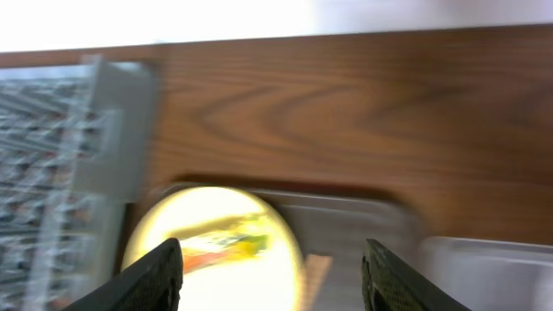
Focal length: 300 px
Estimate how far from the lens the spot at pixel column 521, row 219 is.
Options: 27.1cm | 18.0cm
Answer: 27.1cm
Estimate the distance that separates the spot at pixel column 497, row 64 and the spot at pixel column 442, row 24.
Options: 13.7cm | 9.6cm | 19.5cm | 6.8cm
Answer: 6.8cm
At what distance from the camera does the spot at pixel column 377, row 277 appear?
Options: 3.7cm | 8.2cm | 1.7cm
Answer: 8.2cm
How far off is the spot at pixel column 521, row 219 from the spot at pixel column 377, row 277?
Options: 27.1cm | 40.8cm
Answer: 27.1cm
